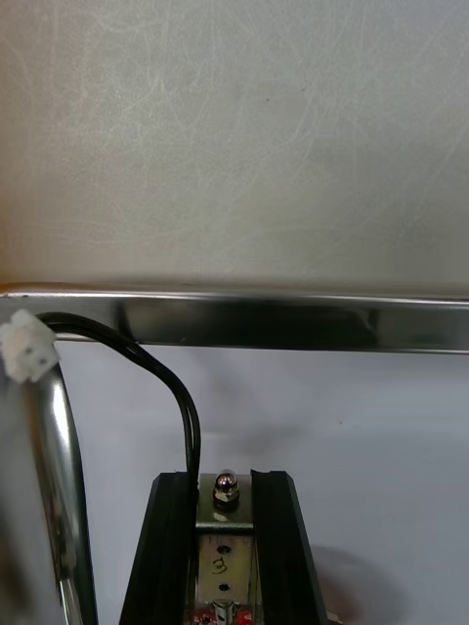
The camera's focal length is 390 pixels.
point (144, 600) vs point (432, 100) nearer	point (144, 600)
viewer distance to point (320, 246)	10.1 cm
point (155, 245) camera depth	10.3 cm
